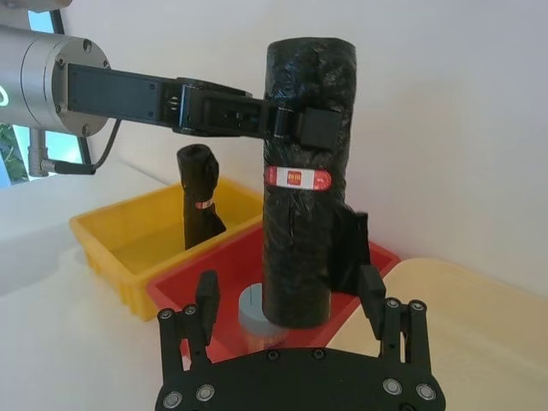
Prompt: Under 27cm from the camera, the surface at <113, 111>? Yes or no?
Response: Yes.

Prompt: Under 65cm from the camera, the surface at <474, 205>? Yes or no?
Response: Yes.

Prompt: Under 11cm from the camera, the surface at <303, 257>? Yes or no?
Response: No.

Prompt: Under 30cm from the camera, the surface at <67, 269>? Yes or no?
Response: No.

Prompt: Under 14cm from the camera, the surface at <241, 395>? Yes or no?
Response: Yes.

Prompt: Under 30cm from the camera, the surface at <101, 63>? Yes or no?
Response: Yes.

